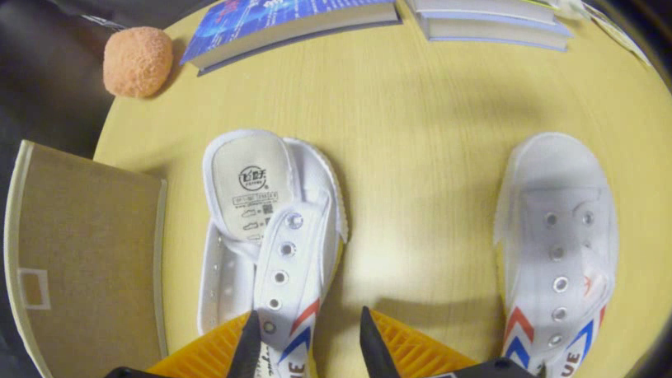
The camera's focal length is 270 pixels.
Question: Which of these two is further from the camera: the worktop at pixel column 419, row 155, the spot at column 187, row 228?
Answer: The spot at column 187, row 228, it's more distant.

